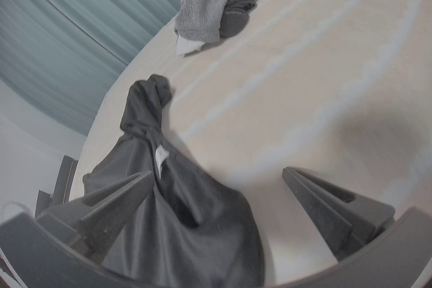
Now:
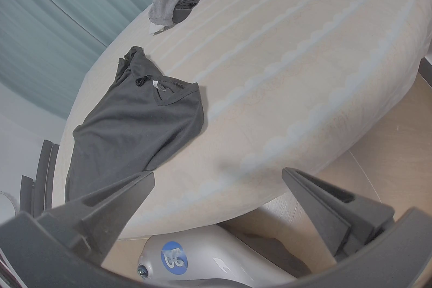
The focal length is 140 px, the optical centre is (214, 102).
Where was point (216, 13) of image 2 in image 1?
[319, 23]
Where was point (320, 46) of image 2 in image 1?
out of view
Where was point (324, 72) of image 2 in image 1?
out of view
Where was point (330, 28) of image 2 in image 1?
out of view
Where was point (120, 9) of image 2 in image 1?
[141, 23]
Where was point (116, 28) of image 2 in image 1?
[137, 44]
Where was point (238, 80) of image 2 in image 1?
out of view
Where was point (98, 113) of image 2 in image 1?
[105, 178]
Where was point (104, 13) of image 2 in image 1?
[124, 28]
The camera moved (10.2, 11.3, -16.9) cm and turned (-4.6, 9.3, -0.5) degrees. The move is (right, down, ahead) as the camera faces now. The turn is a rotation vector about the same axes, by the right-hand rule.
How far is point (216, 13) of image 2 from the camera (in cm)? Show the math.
Match in image 1: (319, 23)
Lens distortion: too large to triangulate
Depth by eye ≈ 31.2 cm
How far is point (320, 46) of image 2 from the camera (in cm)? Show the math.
Match in image 1: out of view, so can't triangulate
Depth by eye ≈ 14.5 cm
